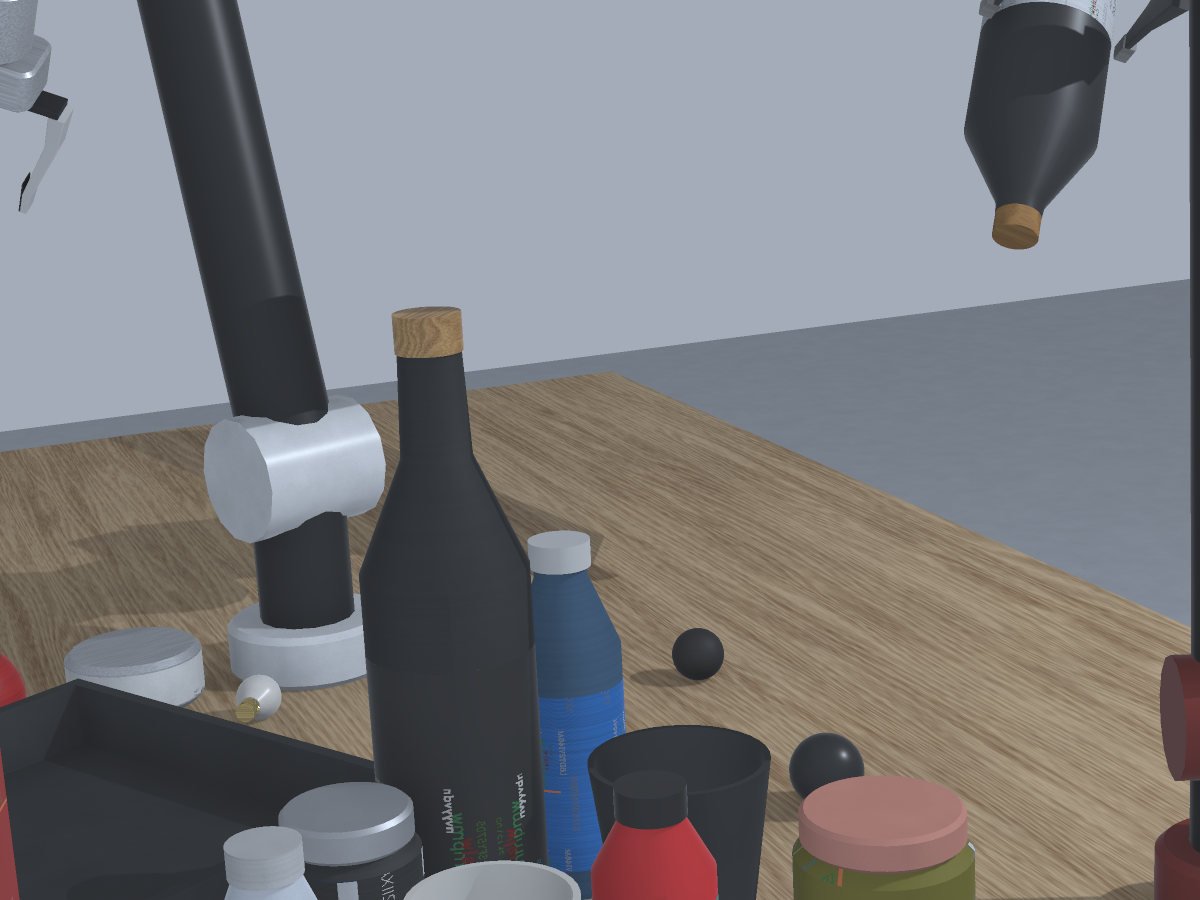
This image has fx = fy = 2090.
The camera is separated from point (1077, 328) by twenty feet.
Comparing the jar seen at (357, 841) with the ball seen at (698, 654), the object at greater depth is the ball.
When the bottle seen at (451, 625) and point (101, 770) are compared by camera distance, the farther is point (101, 770).
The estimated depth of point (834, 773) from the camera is four feet.
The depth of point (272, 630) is four feet.
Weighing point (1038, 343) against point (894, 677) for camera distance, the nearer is point (894, 677).
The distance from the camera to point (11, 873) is three feet.
